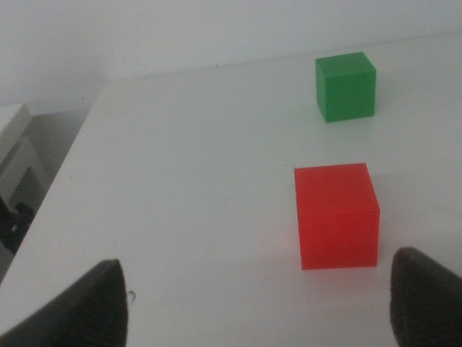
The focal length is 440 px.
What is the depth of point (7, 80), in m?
0.618
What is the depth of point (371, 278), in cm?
28.7
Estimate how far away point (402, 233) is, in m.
0.315
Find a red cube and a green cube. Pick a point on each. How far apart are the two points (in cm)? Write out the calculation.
Red cube: pixel (339, 211), depth ≈ 26.6 cm
Green cube: pixel (346, 71), depth ≈ 42.6 cm
Offset across the image ≈ 12.9 cm
Depth offset = 42.6 − 26.6 = 16.0 cm
Distance = √(offset across the image² + depth offset²) = √(12.9² + 16.0²) = 20.6 cm
